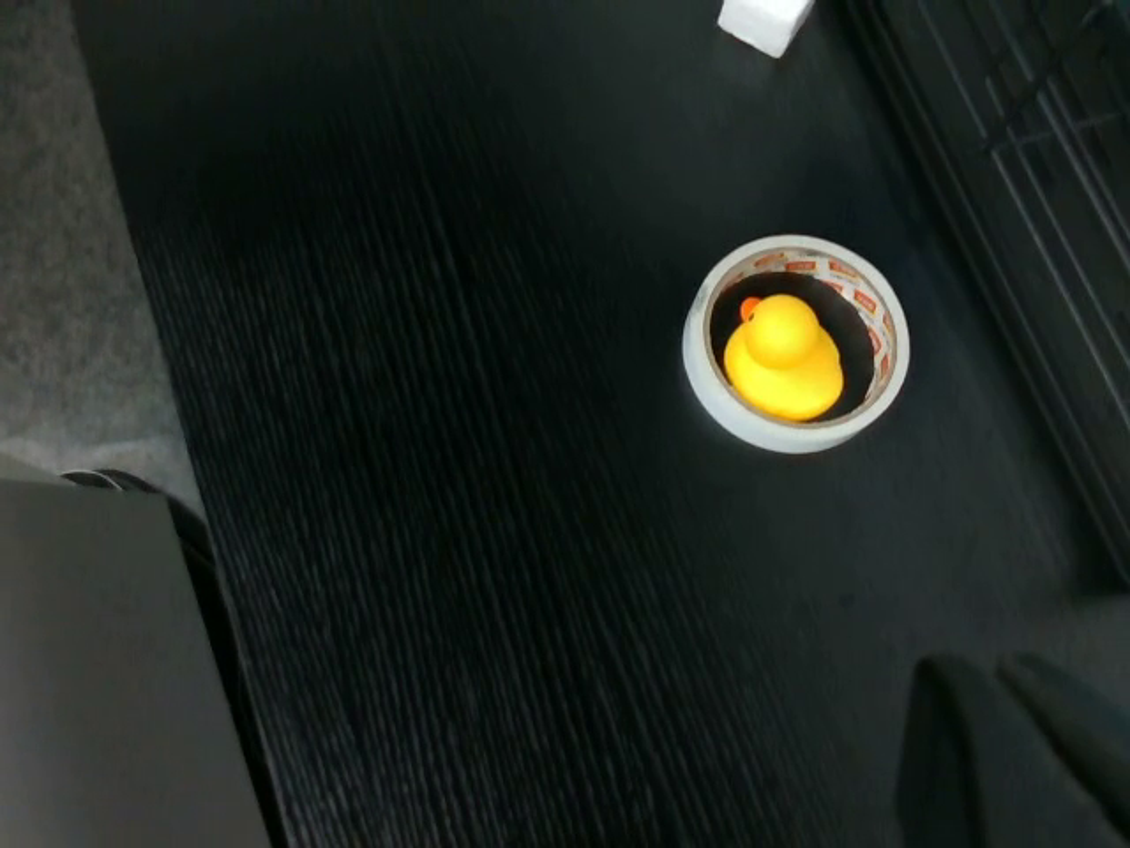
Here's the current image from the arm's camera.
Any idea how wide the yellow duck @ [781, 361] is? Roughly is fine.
5 cm.

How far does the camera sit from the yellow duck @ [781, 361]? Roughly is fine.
44 cm.

